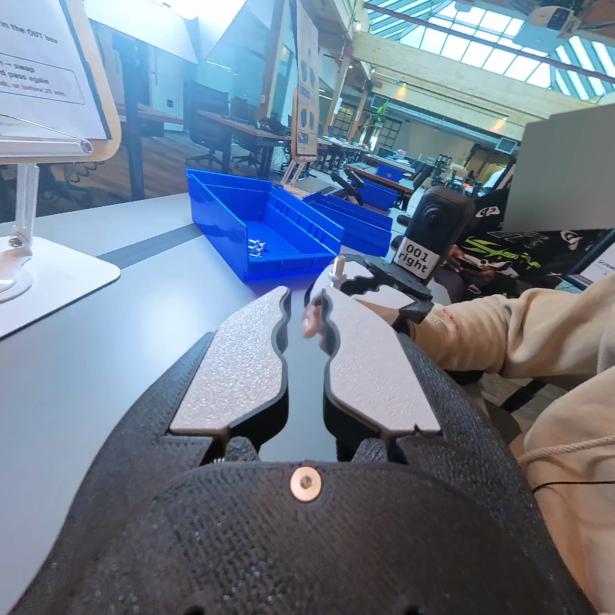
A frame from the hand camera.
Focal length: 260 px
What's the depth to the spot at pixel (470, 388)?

roughly 396 mm

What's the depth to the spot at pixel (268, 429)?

roughly 72 mm

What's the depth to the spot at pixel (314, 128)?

roughly 1175 mm

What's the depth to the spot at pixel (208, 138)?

roughly 3273 mm

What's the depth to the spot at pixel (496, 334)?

roughly 375 mm

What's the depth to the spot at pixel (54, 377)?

roughly 235 mm

